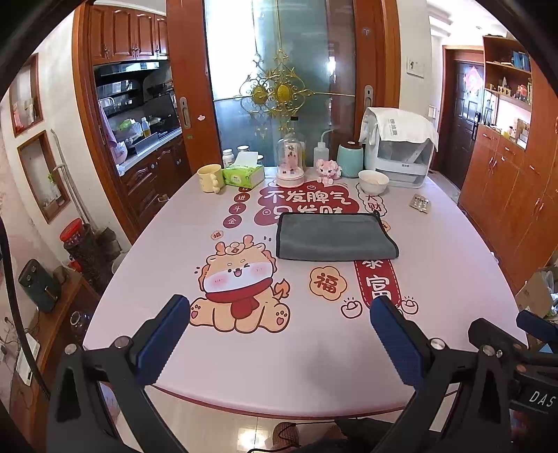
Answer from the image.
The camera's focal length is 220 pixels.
Input: Checking: how far is the green tissue box @ (243,174) from my camera right now in centimeters? A rough figure will do.
Output: Depth: 74 centimetres.
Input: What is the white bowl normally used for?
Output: A bowl is normally used for holding or serving food.
Input: Compared with the pink printed table @ (453,251), is the covered white appliance @ (401,146) closer to the camera? True or false?
Output: False.
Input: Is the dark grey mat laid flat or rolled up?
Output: The dark grey mat is laid flat.
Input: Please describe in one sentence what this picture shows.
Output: The picture shows a wide-angle indoor view over a pale pink surface printed with a cartoon animal, with a dark grey mat and various household items on it, wooden cabinetry in the background, and black gripper fingers in the foreground.
Input: Estimate the camera's range to the white bowl @ (373,181). Report lengths in centimeters. A rough figure will do.
Output: Approximately 70 centimetres.
